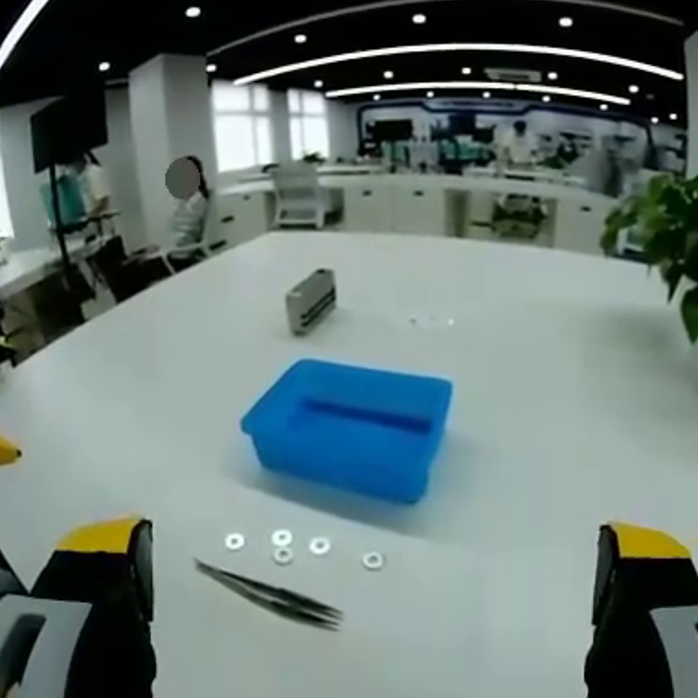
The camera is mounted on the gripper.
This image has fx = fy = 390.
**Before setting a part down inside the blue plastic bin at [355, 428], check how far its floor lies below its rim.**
0.051 meters

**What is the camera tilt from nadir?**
60°

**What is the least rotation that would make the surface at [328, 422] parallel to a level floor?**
3°

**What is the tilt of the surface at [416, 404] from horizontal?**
82°

